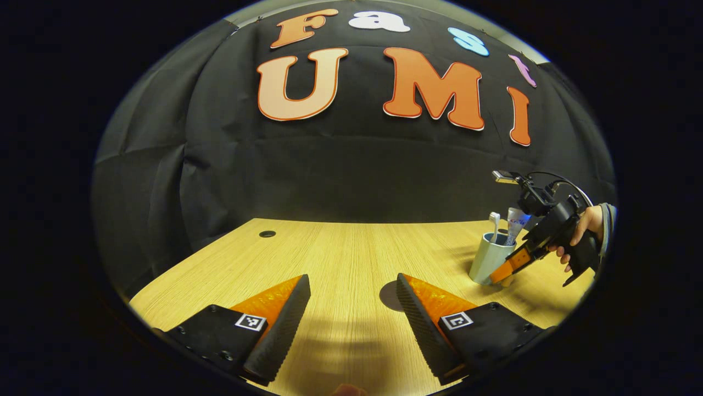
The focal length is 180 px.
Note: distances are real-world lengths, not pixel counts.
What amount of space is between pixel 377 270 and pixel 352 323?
0.503 feet

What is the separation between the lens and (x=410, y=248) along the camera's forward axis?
1.401ft

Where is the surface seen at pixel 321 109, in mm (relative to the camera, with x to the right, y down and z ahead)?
(-87, -294, 424)

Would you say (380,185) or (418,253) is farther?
(380,185)

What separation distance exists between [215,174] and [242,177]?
0.348 feet

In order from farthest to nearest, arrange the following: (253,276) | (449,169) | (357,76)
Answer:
1. (449,169)
2. (357,76)
3. (253,276)

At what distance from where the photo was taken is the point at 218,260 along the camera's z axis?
309 millimetres

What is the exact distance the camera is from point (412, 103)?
0.417m

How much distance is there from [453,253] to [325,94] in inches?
23.41

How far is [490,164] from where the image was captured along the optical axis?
48.3 cm

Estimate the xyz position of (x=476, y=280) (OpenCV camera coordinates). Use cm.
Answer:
(24.8, 17.7, 25.3)

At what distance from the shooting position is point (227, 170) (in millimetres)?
471

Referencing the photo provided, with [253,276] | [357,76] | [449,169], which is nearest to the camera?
[253,276]

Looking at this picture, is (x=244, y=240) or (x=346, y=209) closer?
(x=244, y=240)

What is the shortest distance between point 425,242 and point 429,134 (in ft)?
1.184

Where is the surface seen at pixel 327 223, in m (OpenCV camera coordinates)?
(-0.084, 0.079, 0.581)

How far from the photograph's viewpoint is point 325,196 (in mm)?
540

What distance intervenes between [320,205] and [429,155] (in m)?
0.387

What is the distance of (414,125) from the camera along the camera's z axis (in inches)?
17.64

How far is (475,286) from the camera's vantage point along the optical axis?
0.245 m

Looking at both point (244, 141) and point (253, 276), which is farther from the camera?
point (244, 141)

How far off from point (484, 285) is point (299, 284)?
350 mm

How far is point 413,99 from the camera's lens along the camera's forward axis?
0.410 meters
